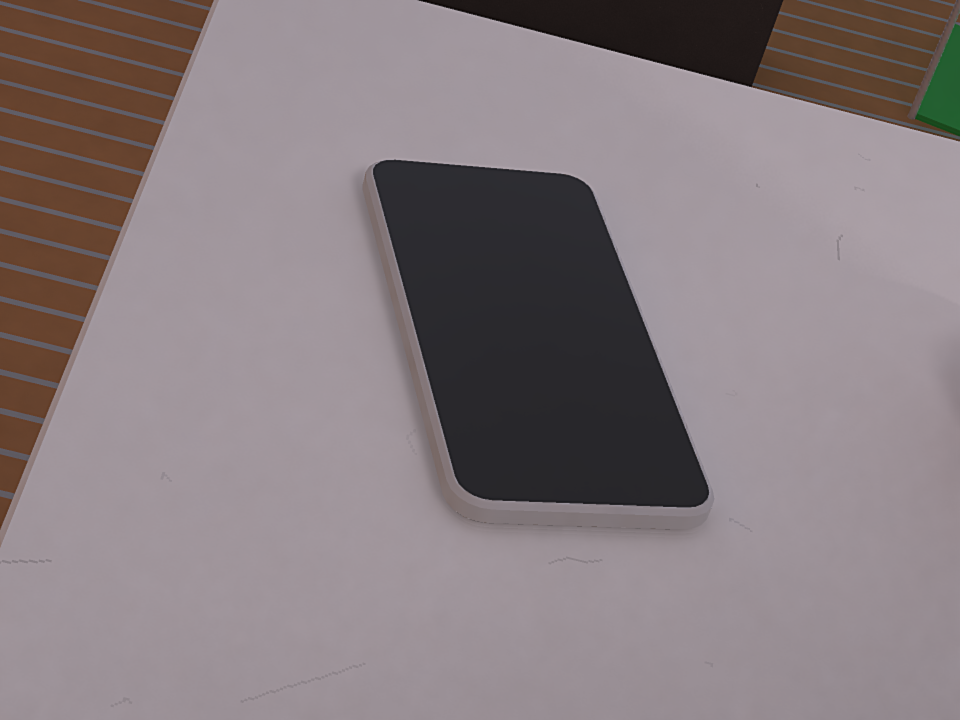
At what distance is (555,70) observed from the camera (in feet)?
2.607

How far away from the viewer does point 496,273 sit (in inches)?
26.59

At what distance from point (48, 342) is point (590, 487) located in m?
1.343

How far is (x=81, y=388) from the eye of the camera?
603mm

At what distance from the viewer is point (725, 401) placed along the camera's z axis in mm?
667

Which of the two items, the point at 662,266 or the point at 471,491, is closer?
the point at 471,491

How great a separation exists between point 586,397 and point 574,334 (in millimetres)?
29

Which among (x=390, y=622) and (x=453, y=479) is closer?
(x=390, y=622)

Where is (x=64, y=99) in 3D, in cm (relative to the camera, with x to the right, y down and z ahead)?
(-40.7, -25.5, 217.7)

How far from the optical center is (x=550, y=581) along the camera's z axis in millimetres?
587

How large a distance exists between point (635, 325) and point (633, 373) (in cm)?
2.4

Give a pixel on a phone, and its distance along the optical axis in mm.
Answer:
(531, 351), 649 mm

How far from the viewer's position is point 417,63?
30.55 inches

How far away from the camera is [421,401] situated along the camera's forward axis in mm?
627

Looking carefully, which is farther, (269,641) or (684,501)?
(684,501)

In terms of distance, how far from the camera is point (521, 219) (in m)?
0.701

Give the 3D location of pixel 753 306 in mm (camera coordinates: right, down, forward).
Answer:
(87, -17, 709)

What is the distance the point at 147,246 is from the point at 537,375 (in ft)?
0.402
